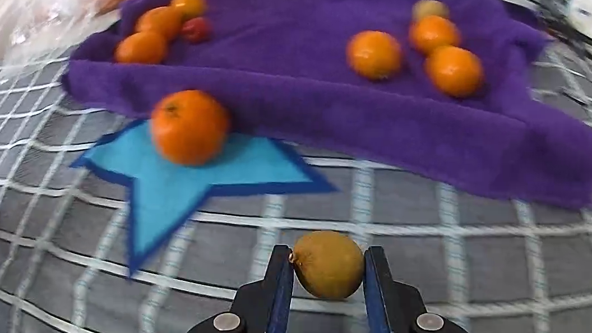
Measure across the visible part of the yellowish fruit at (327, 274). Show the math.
Physical size ≈ 2.3 cm
Endpoints: (327, 231), (327, 299)
Apparent size = 299 - 231 = 68 px
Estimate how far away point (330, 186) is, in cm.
17.2
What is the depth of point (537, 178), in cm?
15.4
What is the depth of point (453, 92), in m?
0.198
